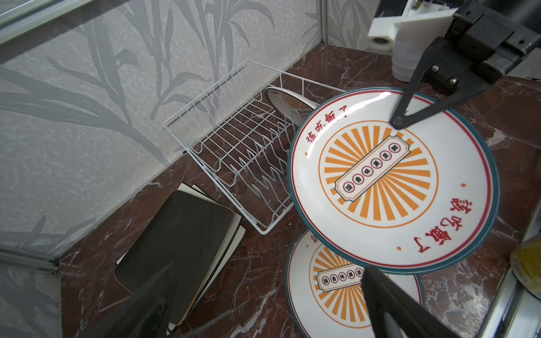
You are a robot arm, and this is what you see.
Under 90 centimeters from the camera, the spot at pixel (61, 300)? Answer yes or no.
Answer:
yes
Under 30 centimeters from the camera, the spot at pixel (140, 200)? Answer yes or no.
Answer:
no
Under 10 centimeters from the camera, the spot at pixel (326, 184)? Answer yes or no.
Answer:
no
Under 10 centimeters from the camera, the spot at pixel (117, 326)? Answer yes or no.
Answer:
yes
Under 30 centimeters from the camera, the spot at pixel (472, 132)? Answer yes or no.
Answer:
yes
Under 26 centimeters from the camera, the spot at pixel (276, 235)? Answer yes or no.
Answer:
no
